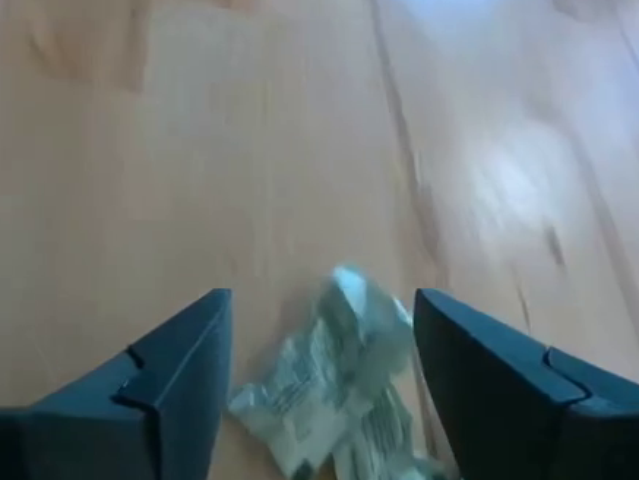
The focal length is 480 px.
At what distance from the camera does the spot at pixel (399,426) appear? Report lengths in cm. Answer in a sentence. I'd estimate 13.4 cm.
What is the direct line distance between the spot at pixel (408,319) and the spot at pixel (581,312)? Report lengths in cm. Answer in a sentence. That's roughly 10.0 cm.
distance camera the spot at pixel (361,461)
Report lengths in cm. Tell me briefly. Somewhere near 12.7 cm.
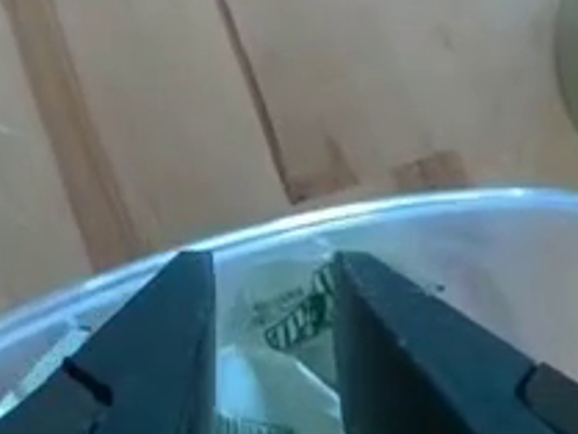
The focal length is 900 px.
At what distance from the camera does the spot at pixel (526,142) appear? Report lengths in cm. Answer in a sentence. I'd estimate 21.4 cm.
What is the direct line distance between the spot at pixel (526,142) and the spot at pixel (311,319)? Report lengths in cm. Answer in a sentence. That's roughly 7.1 cm.
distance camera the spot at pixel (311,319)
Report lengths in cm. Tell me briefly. Somewhere near 18.2 cm.
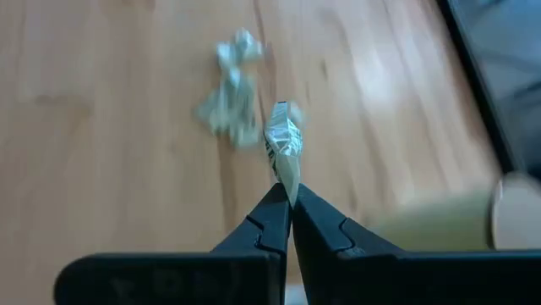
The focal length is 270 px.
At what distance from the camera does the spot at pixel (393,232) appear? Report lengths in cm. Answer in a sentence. I'd estimate 21.6 cm.
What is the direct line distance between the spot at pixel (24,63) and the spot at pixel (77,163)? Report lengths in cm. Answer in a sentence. That's roughly 7.7 cm.
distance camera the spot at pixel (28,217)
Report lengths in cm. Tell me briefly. Somewhere near 16.0 cm.
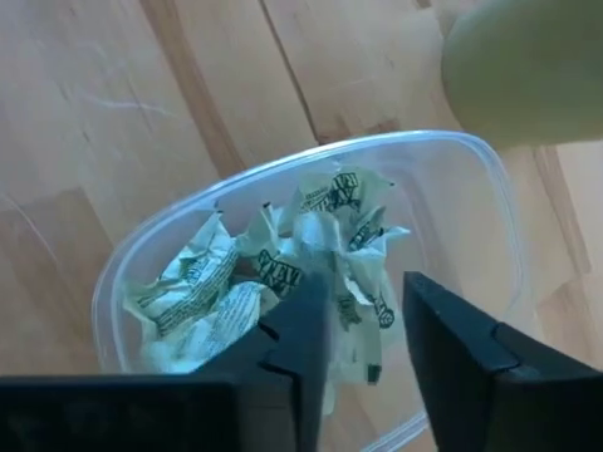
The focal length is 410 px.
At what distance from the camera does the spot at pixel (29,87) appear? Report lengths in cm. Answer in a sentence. I'd estimate 13.7 cm.
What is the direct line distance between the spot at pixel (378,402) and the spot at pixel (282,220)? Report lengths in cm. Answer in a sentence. That's roughly 9.7 cm.
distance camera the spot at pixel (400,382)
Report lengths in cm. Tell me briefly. Somewhere near 18.6 cm.
